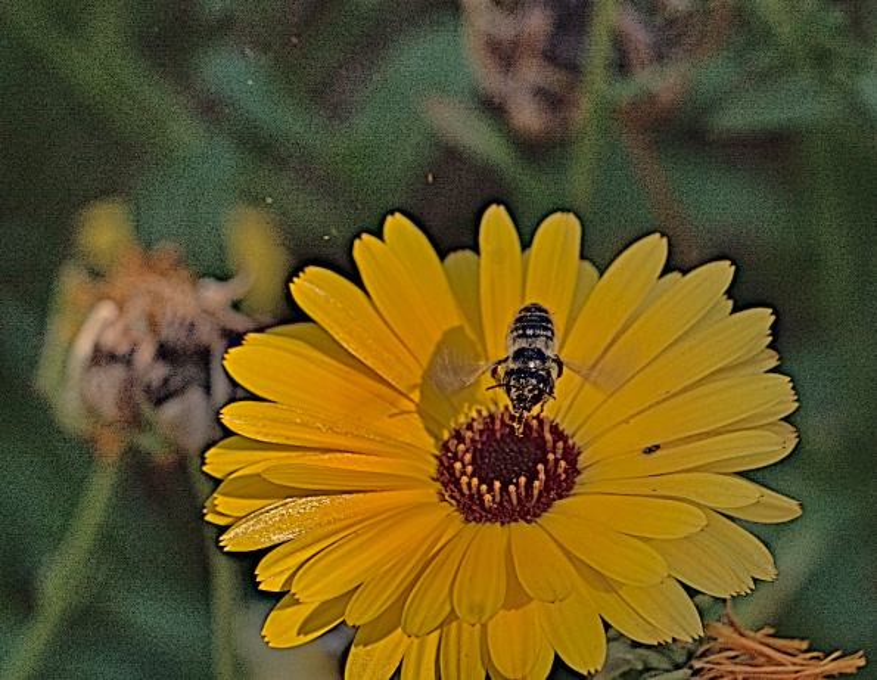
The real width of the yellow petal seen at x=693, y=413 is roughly 0.4 centimetres.
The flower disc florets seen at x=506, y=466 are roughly 1.4 centimetres across.
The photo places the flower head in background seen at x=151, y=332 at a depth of 17.4 centimetres.
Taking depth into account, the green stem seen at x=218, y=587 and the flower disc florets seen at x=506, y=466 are 3.2 centimetres apart.
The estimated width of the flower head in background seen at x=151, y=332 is 2.1 centimetres.
